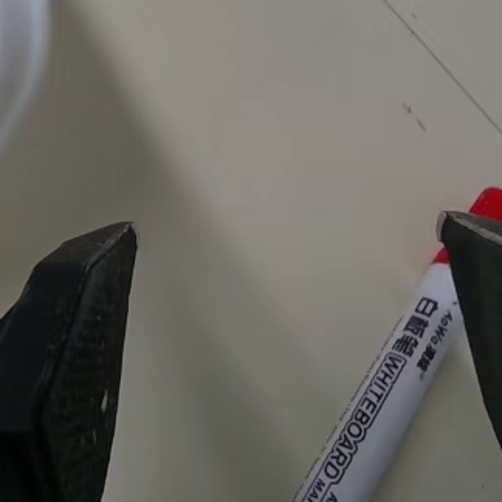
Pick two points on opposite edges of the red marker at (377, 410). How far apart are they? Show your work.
Actual size ~ 1.4 cm
Edge pixels: (354, 397), (407, 428)
Apparent size = sqrt((407 - 354)**2 + (428 - 397)**2) = 61 px
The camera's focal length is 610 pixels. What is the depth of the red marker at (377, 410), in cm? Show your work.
Distance from the camera = focal length * actual size / apparent size = 610 * 1.4 / 61 = 14.0 cm
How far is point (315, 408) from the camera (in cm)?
15.3
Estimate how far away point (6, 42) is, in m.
0.09
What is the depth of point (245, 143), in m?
0.18
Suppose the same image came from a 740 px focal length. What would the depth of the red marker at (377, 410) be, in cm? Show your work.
Distance from the camera = focal length * actual size / apparent size = 740 * 1.4 / 61 = 17.0 cm
